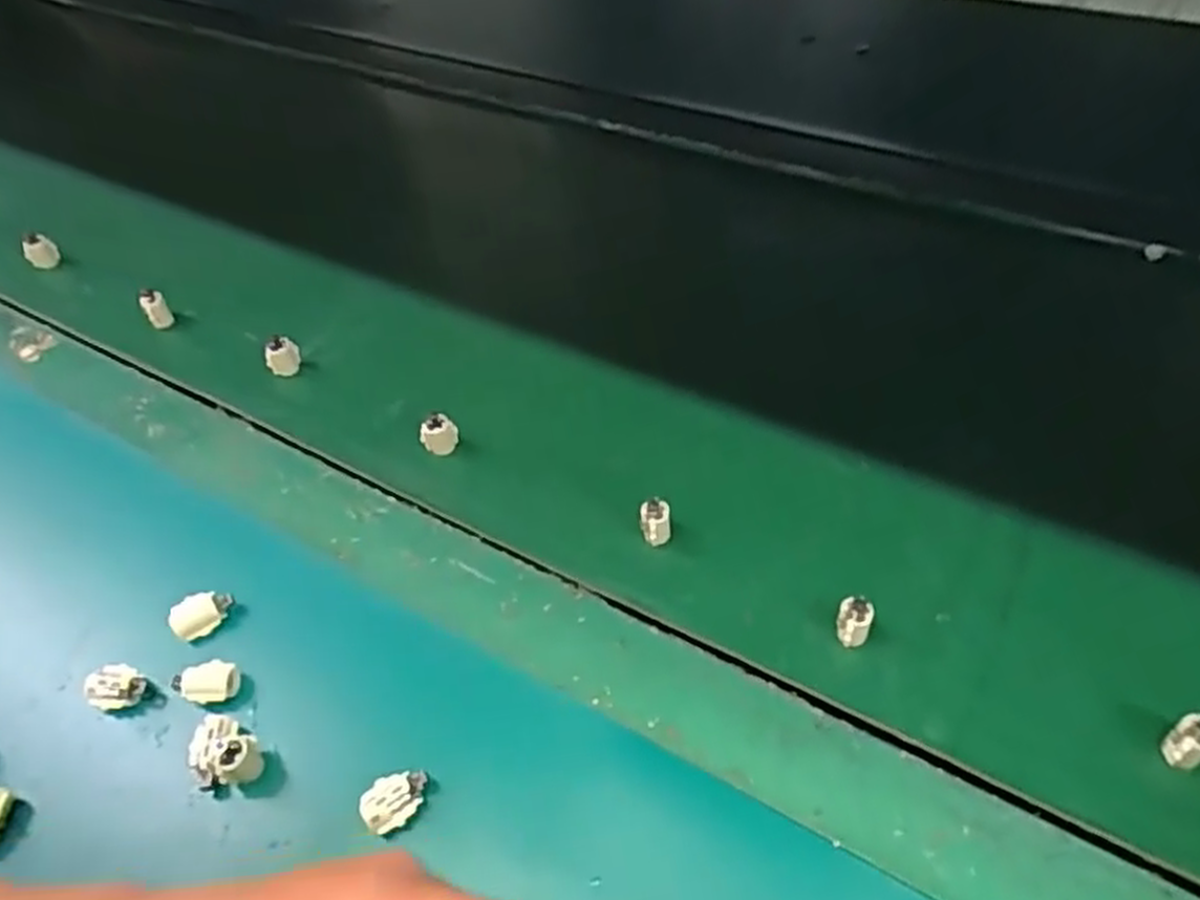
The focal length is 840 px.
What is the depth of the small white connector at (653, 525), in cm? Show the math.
Edges: (654, 496), (656, 547)
True size ≈ 2.6 cm
Size in the image = √((656 - 654)² + (547 - 496)²) = 51 px
Depth = focal length · true size / size in the image = 840 · 2.6 / 51 = 42.8 cm
